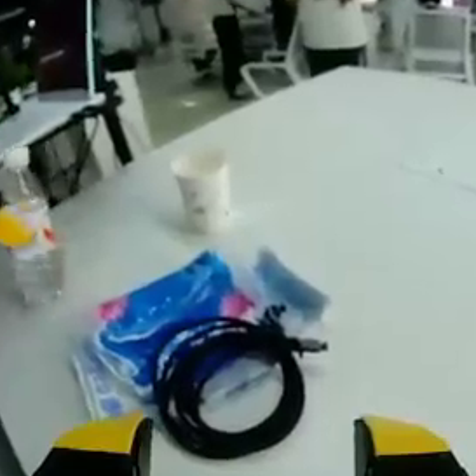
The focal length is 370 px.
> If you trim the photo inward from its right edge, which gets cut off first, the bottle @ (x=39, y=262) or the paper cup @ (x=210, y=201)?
the paper cup
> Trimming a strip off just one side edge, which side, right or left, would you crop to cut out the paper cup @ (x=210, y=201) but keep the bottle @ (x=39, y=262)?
right
